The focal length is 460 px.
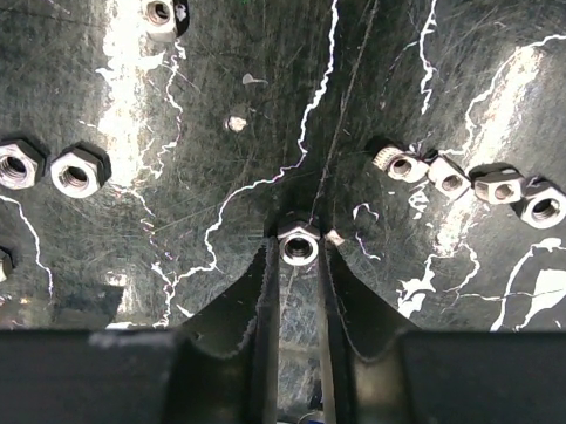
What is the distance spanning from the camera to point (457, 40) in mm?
116

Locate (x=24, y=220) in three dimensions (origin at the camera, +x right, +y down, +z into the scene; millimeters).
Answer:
(-83, 3, 151)

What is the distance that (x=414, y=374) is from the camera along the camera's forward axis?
0.035 metres

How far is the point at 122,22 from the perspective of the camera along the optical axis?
0.386 ft

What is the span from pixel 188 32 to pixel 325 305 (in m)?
0.077

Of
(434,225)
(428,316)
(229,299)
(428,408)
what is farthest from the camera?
(428,316)

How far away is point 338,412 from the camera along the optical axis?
64mm

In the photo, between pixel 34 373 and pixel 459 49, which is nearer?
pixel 34 373

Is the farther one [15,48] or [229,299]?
[15,48]

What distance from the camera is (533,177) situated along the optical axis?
0.443 ft

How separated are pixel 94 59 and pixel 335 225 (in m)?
0.085

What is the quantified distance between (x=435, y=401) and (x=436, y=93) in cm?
10.7

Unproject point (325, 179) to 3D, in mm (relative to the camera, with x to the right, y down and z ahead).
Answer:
(13, -10, 139)

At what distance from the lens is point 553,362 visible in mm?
32

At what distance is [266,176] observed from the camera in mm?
139

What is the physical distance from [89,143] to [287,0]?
0.231 feet

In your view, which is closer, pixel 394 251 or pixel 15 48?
pixel 15 48

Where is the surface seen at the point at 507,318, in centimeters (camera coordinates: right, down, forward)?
(8.2, 3.9, 16.5)

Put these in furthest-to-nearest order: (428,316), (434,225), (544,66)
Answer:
(428,316)
(434,225)
(544,66)

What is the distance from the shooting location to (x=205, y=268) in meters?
0.158

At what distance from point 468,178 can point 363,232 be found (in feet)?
0.119

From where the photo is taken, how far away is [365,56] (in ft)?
0.390

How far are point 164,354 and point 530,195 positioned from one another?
130 millimetres
